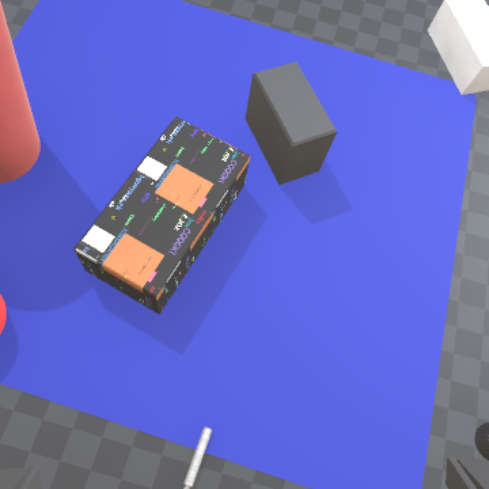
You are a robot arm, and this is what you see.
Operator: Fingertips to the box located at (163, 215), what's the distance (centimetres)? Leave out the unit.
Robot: 18.6
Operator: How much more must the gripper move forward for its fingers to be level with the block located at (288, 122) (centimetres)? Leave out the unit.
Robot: 20.8
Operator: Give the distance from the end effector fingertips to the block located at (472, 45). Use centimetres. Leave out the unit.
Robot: 34.7
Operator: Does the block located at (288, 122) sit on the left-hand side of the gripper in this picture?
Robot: No.
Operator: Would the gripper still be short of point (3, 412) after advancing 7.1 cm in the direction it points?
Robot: Yes.
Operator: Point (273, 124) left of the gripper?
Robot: No.
